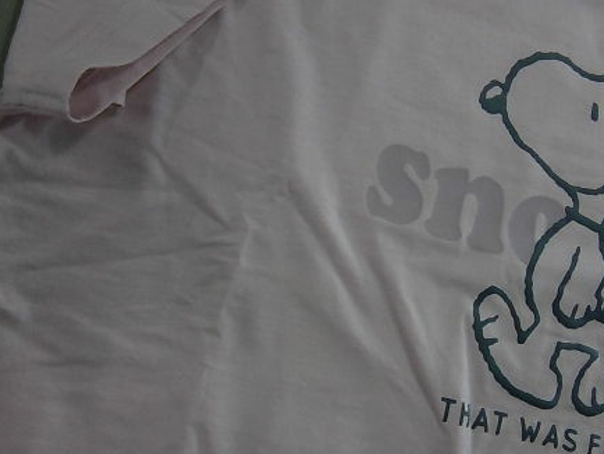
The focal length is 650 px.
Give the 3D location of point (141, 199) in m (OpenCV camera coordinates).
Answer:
(-0.061, -0.010, 0.253)

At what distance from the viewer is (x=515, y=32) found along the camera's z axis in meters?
0.305

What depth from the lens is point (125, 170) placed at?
25.4 cm

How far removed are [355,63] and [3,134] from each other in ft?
0.467

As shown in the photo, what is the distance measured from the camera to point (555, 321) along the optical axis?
288mm

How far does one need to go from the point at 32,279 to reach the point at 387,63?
0.169 meters

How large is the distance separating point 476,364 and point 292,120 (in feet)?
0.429

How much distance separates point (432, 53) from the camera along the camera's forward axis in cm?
29.3

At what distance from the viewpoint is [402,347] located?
0.882ft

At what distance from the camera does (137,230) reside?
0.251 metres

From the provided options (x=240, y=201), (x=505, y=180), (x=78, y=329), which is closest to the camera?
(x=78, y=329)

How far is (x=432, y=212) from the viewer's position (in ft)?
0.923

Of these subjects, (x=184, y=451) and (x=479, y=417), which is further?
(x=479, y=417)

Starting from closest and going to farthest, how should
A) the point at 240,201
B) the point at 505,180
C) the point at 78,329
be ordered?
the point at 78,329 < the point at 240,201 < the point at 505,180

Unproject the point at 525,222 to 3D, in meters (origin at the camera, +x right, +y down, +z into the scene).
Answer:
(0.102, -0.002, 0.291)

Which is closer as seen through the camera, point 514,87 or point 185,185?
point 185,185

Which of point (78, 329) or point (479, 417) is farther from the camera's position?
point (479, 417)

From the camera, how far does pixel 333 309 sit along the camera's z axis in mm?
264

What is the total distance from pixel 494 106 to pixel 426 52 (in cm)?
4.0

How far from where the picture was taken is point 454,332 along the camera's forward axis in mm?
275

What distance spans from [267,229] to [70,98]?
87 mm

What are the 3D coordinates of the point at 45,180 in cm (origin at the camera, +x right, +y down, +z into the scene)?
(-9.5, -1.7, 24.7)

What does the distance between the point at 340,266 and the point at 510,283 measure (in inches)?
3.15
